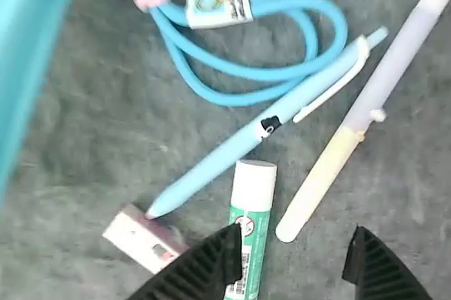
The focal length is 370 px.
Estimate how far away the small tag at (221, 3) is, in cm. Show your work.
Real span ≈ 3.1 cm
Opposite edges: (185, 3), (249, 3)
Apparent span = 249 - 185 = 64 px
Distance = focal length · real span / apparent span = 370 · 3.1 / 64 = 17.9 cm
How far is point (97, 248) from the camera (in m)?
0.21
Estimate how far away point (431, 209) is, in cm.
20.2
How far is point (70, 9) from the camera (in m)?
0.20
